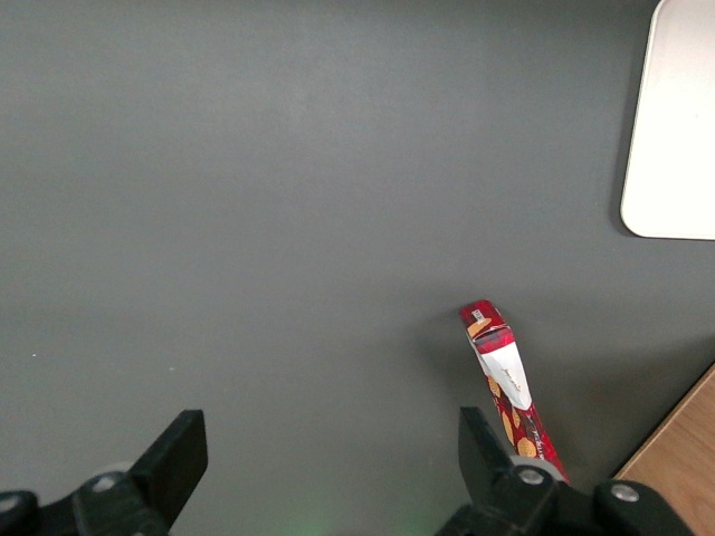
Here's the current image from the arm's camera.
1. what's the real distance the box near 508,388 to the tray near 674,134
339 mm
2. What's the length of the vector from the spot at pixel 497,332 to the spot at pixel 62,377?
626 mm
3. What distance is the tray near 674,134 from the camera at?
483 mm
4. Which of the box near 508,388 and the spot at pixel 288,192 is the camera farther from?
the spot at pixel 288,192
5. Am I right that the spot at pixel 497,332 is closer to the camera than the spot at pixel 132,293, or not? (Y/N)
Y
